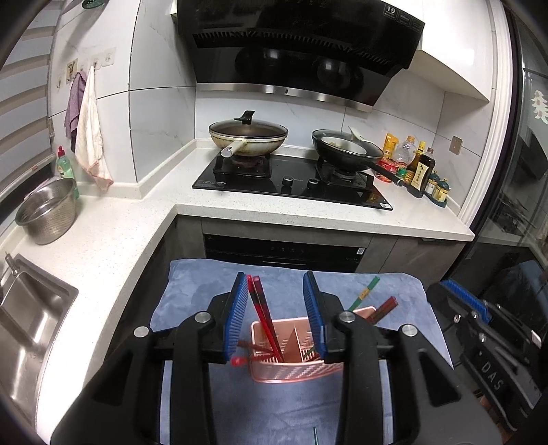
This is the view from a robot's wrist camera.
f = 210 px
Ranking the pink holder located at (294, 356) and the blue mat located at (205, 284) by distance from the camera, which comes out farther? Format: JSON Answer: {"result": "blue mat"}
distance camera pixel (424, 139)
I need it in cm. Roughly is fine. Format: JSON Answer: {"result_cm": 101}
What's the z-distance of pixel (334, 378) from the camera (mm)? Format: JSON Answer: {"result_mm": 304}
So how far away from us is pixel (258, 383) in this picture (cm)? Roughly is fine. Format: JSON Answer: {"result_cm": 29}
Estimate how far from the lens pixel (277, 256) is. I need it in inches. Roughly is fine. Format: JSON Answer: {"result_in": 30}
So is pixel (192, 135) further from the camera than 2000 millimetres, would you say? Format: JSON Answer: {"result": false}
